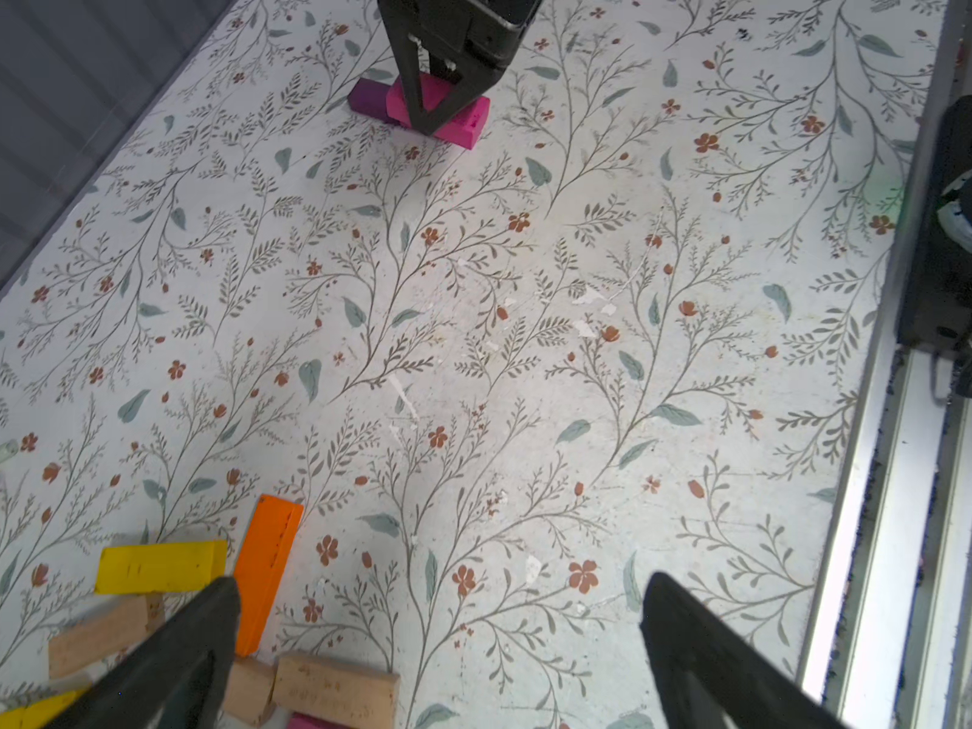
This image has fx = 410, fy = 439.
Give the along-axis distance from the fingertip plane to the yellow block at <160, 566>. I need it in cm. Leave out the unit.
13.1
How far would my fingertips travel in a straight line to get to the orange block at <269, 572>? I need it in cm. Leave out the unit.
22.1
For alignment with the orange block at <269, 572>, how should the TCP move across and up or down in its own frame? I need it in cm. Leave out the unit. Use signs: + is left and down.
+11.1, +14.9
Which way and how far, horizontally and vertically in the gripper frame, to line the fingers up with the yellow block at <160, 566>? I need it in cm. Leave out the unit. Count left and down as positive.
+19.2, +15.8
